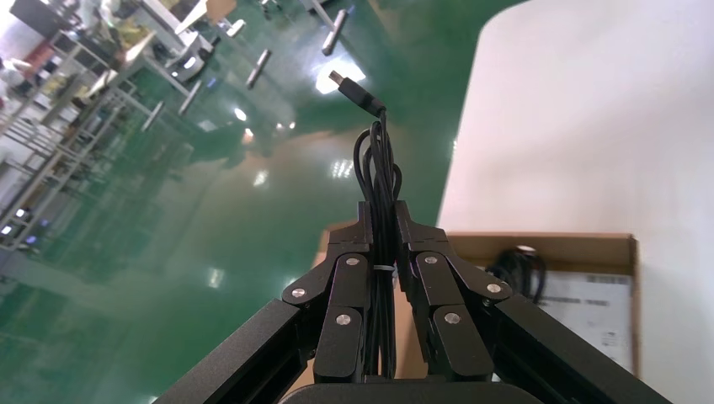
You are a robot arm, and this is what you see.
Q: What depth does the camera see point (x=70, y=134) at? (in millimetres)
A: about 4579 mm
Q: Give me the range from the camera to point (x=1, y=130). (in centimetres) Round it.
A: about 425 cm
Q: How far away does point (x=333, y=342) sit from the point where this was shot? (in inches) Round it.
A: about 3 in
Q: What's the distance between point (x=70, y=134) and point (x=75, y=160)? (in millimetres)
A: about 333 mm
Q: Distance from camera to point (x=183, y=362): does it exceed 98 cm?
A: yes
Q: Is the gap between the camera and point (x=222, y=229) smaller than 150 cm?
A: no
